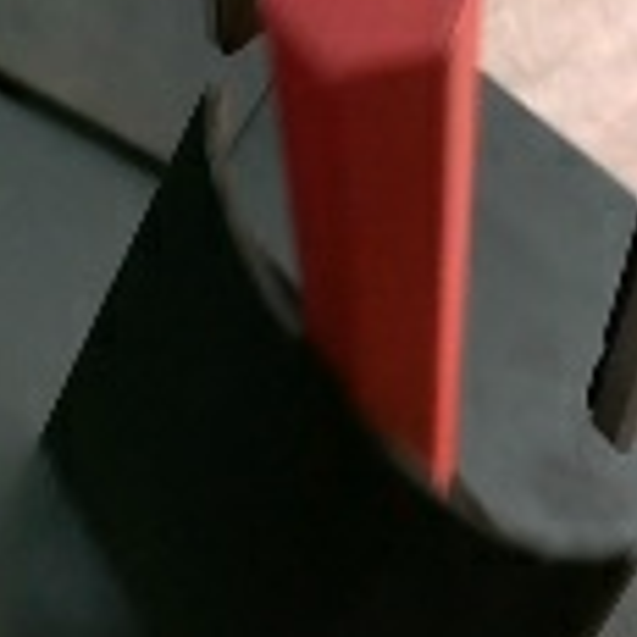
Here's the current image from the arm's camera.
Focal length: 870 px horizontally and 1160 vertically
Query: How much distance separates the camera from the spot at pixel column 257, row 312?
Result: 7.0 inches
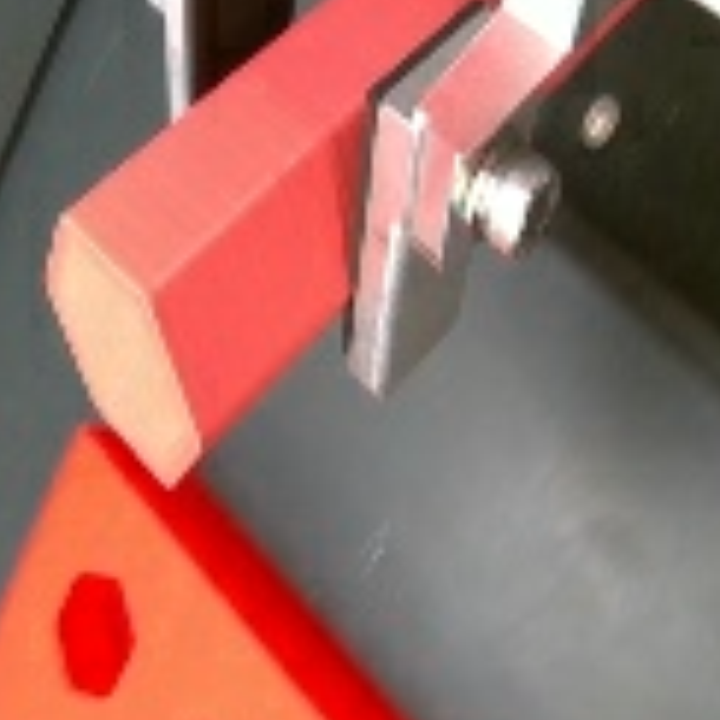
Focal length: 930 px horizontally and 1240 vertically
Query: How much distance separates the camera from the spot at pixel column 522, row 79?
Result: 4.4 inches
